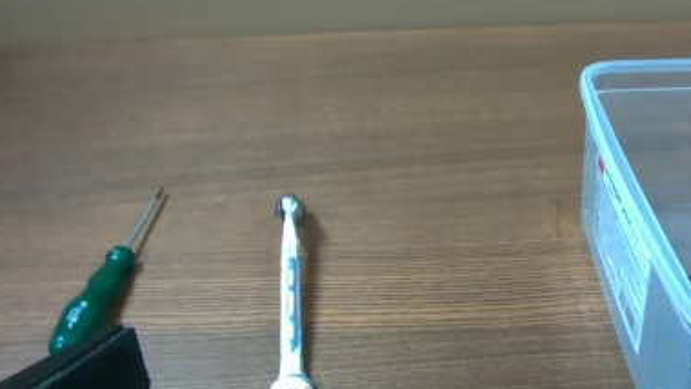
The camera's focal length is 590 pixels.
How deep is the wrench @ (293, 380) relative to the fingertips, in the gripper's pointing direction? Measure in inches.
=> 4.9 inches.
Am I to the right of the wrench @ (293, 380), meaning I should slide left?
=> Yep.
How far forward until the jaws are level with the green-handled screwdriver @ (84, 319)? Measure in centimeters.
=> 15.4 centimeters.
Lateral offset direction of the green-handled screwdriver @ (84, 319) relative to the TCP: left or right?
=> Left.
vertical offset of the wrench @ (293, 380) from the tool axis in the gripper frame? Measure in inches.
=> Down by 5.7 inches.
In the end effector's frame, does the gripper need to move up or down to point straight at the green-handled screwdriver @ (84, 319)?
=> Down.
